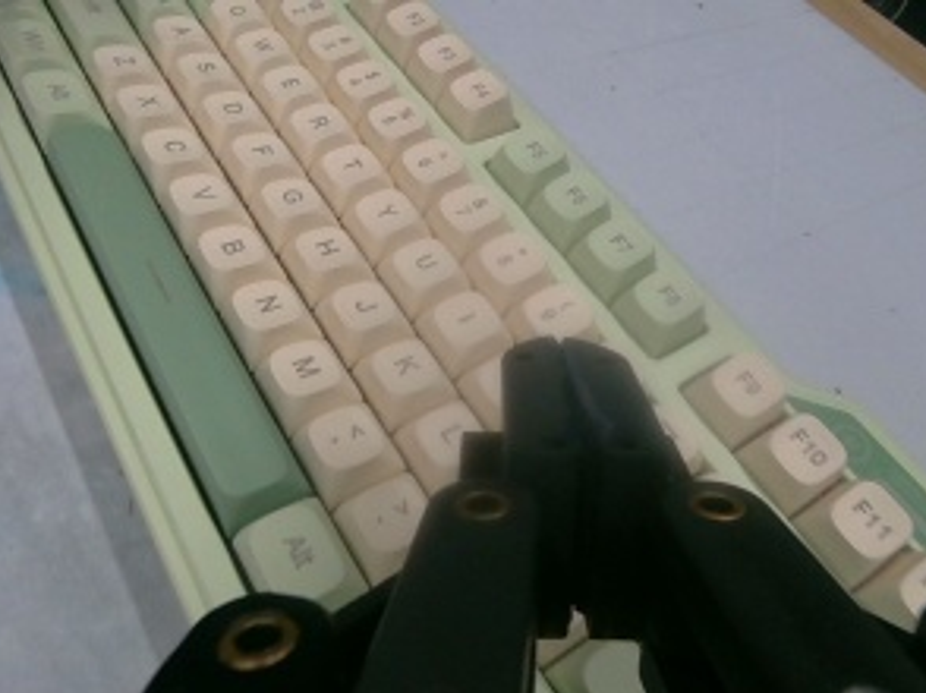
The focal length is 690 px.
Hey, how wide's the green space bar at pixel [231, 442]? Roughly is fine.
The green space bar at pixel [231, 442] has a width of 2 cm.

